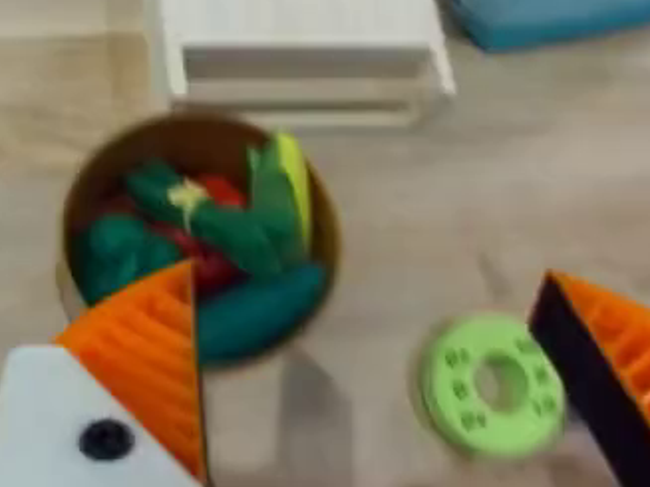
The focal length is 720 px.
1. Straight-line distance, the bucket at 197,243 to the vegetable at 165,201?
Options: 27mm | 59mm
27mm
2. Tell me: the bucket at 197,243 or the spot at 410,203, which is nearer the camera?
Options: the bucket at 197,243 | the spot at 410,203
the bucket at 197,243
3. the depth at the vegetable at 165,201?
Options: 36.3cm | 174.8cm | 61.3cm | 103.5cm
36.3cm
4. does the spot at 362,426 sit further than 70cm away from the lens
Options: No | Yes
No
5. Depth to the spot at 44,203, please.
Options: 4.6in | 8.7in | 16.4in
16.4in
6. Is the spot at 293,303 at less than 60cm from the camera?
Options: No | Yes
Yes
